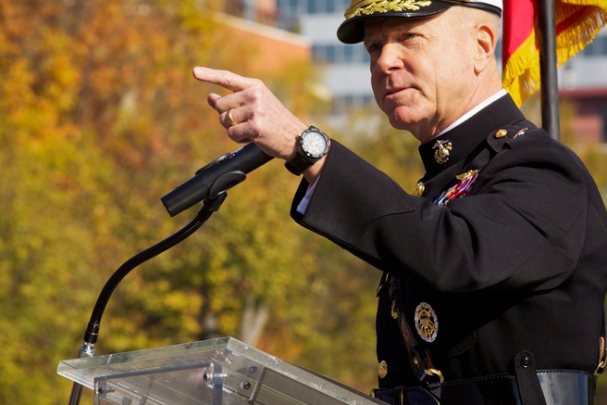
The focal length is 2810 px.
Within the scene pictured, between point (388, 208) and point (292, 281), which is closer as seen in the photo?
point (388, 208)

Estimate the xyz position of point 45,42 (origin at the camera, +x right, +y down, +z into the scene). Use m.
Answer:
(-6.10, -3.79, 66.57)

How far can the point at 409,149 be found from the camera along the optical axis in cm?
6929

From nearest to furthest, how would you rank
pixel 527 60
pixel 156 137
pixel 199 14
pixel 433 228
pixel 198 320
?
1. pixel 433 228
2. pixel 527 60
3. pixel 198 320
4. pixel 156 137
5. pixel 199 14

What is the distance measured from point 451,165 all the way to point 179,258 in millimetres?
43577

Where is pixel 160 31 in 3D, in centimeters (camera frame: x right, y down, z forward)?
(-367, -437, 7216)

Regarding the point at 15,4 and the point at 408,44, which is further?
the point at 15,4

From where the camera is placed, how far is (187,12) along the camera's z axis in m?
74.1

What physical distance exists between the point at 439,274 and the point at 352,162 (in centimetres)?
33

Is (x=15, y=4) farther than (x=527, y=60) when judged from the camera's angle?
Yes

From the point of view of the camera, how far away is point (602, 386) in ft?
201

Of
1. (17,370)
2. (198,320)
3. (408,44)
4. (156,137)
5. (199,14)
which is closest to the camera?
(408,44)

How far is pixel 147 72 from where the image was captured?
68.9 m

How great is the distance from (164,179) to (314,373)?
4883cm

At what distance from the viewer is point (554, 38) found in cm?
907

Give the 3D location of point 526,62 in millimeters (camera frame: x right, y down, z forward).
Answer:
(703, -441, 8893)

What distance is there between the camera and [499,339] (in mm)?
5680

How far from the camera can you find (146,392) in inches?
215

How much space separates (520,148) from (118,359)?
0.99 meters

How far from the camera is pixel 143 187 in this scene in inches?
2169

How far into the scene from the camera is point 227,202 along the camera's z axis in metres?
48.7

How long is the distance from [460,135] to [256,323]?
147 ft

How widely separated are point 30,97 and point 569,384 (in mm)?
57319
